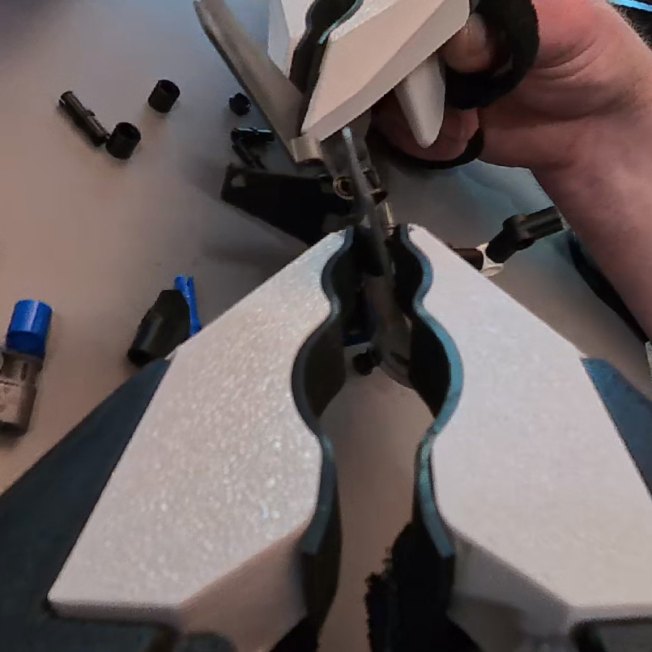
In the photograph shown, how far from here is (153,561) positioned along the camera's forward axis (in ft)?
0.229

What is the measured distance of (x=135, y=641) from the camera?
63 millimetres

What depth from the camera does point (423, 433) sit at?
8.56 inches

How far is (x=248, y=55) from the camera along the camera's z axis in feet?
0.457

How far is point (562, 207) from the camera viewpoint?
31.8cm

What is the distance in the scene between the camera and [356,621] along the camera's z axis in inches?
6.69

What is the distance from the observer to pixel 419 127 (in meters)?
0.200
